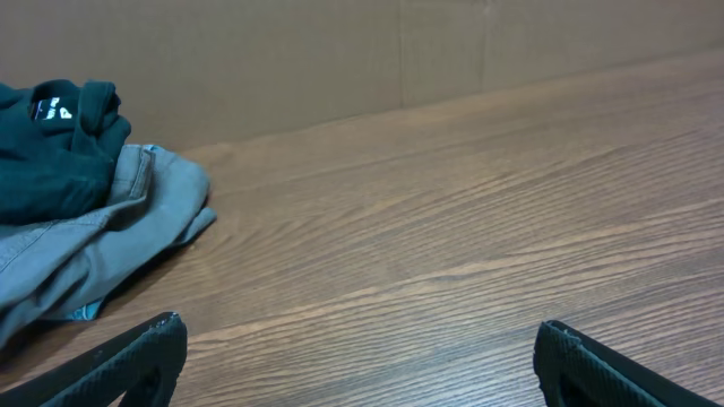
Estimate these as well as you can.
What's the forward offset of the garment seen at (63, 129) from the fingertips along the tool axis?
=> 9.9 in
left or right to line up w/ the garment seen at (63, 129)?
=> left
